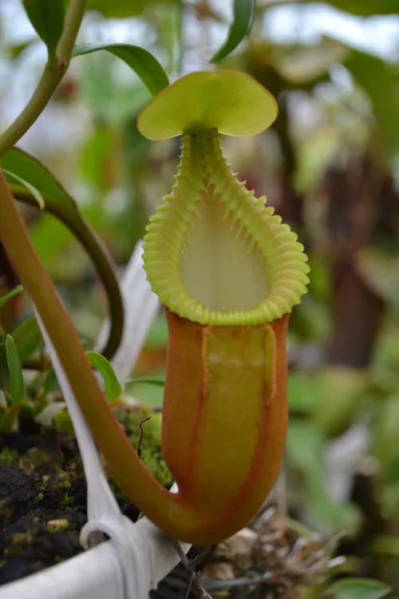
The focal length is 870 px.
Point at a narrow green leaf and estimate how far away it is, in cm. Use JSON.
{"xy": [132, 61], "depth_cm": 30.3}
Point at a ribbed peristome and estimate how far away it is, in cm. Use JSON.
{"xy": [246, 230], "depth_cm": 28.2}
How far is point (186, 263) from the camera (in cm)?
28.3
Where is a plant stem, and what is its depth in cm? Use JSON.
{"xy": [96, 259], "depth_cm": 34.6}
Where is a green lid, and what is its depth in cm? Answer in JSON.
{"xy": [209, 105], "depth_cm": 26.1}
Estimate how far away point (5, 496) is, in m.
0.265
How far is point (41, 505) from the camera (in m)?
0.269
